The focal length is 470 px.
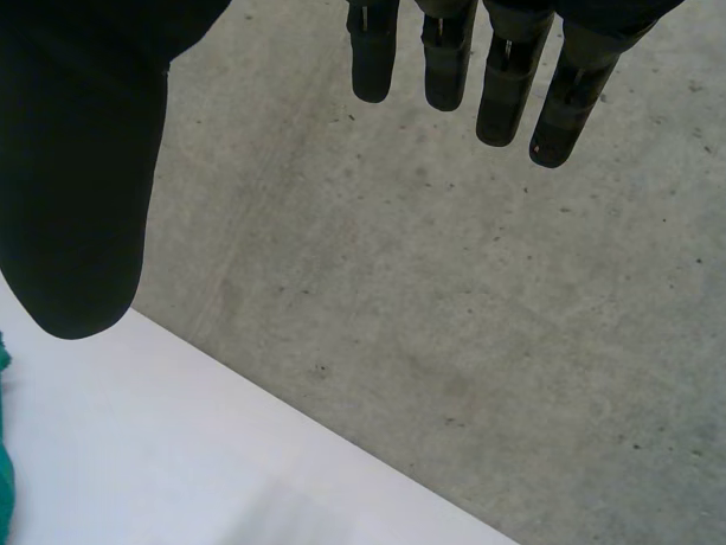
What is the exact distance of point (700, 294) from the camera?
2.010 feet

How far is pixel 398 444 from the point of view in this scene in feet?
2.294

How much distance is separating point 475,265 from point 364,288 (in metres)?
0.162

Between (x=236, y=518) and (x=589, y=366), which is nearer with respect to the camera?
(x=236, y=518)

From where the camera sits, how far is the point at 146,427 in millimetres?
512

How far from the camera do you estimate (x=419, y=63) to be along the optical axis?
647 mm

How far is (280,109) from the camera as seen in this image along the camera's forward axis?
0.687 m

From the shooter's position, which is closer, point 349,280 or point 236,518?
point 236,518

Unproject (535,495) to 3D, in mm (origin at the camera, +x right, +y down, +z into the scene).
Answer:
(248, 321, 672)

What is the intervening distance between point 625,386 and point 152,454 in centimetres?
60.0

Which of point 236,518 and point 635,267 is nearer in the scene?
point 236,518

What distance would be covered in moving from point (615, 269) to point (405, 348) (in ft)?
0.998

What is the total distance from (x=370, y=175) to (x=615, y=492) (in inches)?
22.13

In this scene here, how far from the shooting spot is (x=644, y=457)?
25.31 inches

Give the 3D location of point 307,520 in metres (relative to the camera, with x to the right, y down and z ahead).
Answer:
(-0.060, 0.267, 0.499)

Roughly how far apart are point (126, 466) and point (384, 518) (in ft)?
1.003

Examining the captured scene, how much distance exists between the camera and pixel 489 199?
648mm

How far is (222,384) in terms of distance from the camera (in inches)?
26.58

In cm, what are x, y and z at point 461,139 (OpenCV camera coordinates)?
(13.6, -18.4, 64.7)

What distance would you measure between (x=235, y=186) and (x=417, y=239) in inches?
11.36

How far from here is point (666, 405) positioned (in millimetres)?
632
